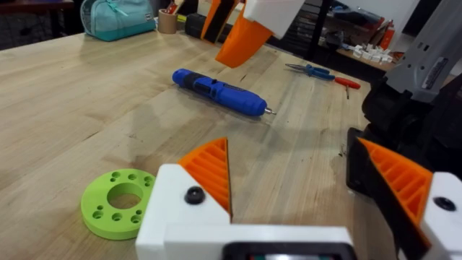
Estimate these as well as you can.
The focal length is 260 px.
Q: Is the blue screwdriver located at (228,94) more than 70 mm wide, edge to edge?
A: Nope.
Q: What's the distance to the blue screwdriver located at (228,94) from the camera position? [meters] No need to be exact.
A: 0.53 m.
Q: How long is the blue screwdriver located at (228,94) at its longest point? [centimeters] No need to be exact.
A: 24 cm.
